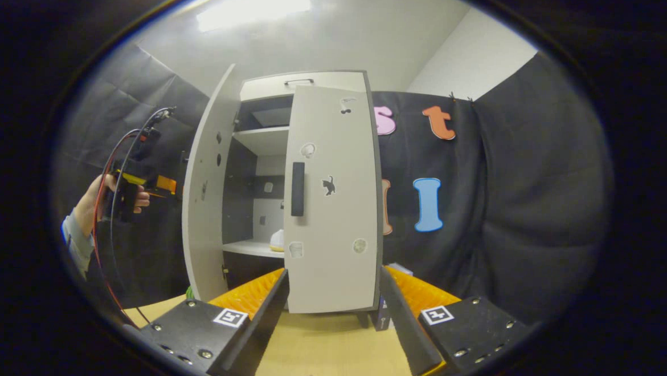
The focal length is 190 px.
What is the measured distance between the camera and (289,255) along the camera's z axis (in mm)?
407

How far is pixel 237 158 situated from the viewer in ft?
2.072

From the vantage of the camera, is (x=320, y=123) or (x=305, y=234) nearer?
(x=305, y=234)

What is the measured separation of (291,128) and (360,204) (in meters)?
0.305

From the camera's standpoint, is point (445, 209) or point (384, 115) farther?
point (384, 115)

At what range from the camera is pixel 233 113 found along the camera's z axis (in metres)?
0.554

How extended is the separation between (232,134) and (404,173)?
831mm

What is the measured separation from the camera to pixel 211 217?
444mm

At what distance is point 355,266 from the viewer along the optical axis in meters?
0.443

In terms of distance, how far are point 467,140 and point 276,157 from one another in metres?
1.117

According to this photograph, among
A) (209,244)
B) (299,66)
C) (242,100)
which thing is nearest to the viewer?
(209,244)

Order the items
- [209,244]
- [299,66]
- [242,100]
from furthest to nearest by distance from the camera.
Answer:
[299,66] > [242,100] > [209,244]

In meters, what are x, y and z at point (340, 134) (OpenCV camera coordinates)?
(0.020, -0.178, 0.511)

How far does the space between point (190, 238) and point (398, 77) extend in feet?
8.680

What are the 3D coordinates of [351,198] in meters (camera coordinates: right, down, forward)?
(0.047, 0.033, 0.482)

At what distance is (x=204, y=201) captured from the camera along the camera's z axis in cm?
41.2

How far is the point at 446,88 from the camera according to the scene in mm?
1238

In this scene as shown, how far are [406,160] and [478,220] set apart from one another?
59.7 cm

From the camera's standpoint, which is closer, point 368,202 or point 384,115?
point 368,202

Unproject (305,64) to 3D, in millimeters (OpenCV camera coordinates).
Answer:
(-322, -1640, 1644)

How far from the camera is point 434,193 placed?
0.865 metres

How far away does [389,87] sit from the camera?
2.110m

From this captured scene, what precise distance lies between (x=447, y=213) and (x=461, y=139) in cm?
52.3
